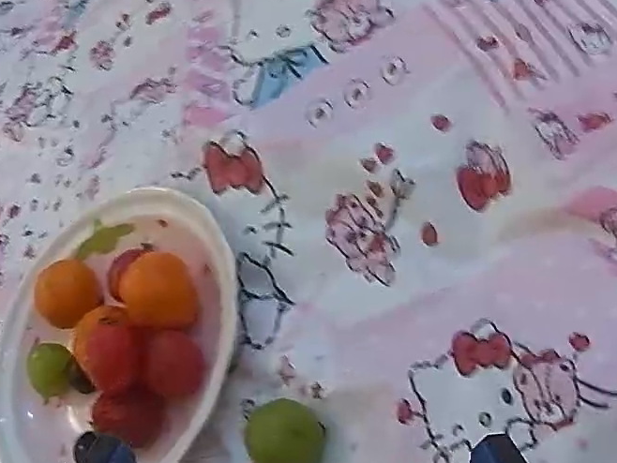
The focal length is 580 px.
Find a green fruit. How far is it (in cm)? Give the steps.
Pixel: (285, 438)
Endpoints: (244, 440), (326, 440)
Span in pixels = 326 − 244 = 82 px
Physical span ≈ 3.4 cm
Distance from the camera = focal length × physical span / span in pixels = 580 × 3.4 / 82 = 24.0 cm
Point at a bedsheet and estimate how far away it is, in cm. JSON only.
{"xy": [607, 141], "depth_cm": 20.3}
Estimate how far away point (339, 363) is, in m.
0.24
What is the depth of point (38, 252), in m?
0.38
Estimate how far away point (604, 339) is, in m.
0.18
